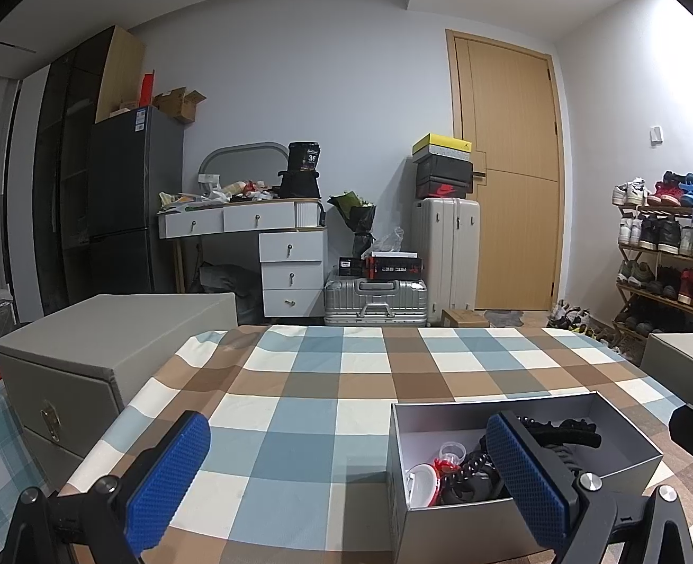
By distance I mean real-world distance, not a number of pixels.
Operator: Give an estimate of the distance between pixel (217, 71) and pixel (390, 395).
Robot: 8.3 ft
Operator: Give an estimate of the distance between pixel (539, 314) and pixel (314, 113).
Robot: 7.0 ft
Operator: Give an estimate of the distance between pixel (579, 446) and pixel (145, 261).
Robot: 6.7 ft
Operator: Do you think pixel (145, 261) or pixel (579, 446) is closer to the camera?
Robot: pixel (579, 446)
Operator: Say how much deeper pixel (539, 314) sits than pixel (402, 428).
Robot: 6.3 ft
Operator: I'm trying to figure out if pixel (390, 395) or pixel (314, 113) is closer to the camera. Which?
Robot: pixel (390, 395)
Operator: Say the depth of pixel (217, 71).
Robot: 6.3 ft
